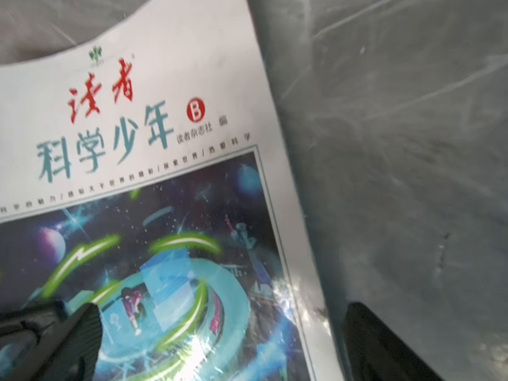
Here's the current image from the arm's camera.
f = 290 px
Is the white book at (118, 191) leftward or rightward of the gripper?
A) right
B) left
B)
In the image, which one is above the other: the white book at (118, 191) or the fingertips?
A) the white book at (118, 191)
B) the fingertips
A)
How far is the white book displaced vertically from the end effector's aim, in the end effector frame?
up 0.3cm
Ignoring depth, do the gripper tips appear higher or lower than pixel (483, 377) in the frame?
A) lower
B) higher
B)
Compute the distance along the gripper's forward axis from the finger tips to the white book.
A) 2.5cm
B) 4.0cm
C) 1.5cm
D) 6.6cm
D)
